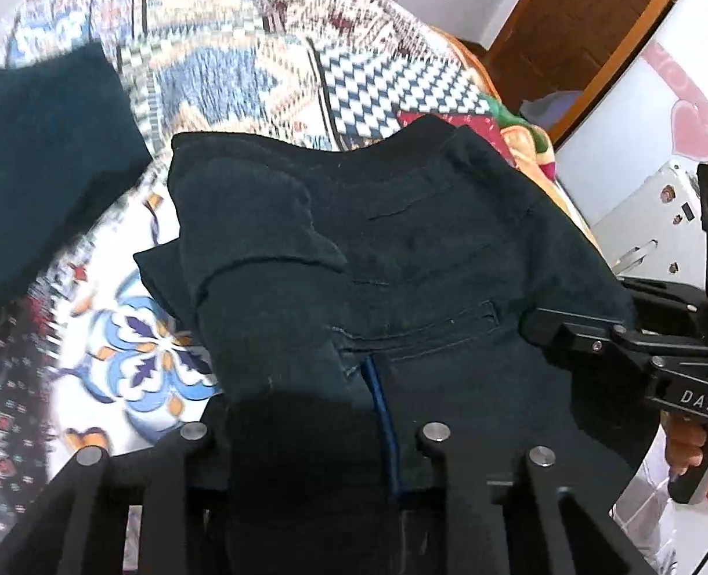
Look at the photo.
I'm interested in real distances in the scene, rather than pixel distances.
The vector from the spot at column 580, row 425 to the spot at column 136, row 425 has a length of 20 centimetres.
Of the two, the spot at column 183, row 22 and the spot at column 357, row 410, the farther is the spot at column 183, row 22.
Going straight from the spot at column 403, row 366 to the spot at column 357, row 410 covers 5 centimetres.
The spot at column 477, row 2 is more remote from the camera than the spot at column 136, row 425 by 144 centimetres.
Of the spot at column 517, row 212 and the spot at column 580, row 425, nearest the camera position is the spot at column 580, row 425.
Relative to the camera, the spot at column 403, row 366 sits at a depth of 14 centimetres.
